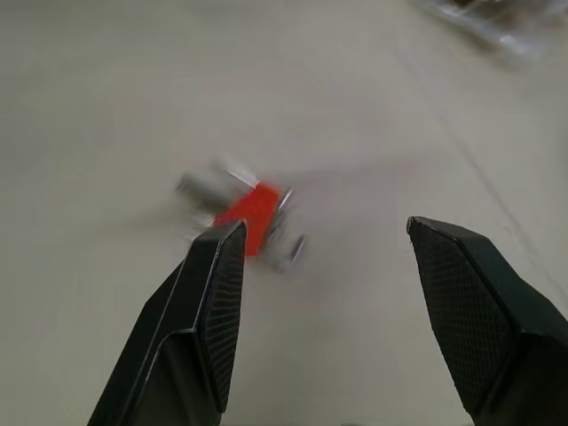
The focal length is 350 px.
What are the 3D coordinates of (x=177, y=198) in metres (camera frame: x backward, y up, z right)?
(-0.205, 0.008, -0.061)

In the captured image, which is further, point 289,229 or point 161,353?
point 289,229

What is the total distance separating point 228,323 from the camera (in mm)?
74

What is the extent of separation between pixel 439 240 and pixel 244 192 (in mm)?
152

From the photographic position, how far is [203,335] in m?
0.060

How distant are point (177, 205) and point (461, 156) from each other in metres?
0.261

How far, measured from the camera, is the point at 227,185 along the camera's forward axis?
0.721 feet

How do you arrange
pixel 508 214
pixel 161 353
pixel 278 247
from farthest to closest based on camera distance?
1. pixel 508 214
2. pixel 278 247
3. pixel 161 353

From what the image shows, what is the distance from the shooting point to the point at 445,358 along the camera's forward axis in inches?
3.07

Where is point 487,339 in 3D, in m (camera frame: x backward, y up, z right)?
(-0.063, -0.023, 0.037)

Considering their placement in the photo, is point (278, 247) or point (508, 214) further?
point (508, 214)

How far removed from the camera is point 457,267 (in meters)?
0.073

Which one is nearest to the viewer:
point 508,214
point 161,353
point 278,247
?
point 161,353

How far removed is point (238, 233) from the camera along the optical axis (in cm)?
8.9

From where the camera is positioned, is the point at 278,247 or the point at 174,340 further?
the point at 278,247

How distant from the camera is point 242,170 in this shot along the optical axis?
8.97 inches

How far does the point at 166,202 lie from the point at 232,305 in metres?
0.138

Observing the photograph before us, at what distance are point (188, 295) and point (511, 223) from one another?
31.8cm

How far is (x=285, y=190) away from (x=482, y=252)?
162 millimetres

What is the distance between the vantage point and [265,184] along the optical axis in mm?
227

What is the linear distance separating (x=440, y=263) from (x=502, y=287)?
0.019 meters

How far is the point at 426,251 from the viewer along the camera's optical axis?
0.091 metres

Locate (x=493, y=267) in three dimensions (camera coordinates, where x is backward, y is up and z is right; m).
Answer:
(-0.067, -0.011, 0.041)
